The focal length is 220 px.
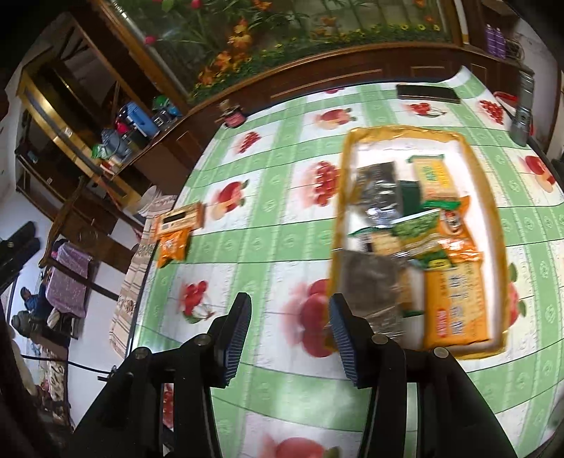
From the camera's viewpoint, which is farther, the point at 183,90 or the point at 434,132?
the point at 183,90

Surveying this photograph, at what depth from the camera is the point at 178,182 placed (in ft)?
4.857

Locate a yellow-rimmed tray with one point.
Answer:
(485,197)

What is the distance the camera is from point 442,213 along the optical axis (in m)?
0.199

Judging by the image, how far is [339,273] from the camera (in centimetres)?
18.7

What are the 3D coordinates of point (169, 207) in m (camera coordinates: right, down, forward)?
(-0.504, -0.150, 0.817)

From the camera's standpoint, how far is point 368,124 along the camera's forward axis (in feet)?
1.152

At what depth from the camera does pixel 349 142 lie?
270mm

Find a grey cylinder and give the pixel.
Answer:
(523,116)

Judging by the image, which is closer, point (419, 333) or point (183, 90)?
point (419, 333)

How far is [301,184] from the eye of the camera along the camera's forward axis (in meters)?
0.334

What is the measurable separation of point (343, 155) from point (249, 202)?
17.4cm

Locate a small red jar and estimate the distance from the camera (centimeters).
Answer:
(233, 115), 53.4 centimeters

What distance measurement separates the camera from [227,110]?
0.522m

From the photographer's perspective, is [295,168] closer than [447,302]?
No

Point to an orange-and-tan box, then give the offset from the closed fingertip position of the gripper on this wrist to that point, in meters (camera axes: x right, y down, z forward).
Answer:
[182,217], offset (-0.207, -0.086, 0.257)

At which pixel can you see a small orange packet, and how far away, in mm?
(173, 245), 357 mm

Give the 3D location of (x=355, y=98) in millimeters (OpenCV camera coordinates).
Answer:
(163, -347, 420)

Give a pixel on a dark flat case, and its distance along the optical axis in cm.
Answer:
(427,93), 33.2 cm

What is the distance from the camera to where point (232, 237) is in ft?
1.098

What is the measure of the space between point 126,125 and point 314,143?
1759 millimetres

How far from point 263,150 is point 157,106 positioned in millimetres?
1274

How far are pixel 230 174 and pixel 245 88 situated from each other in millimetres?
951
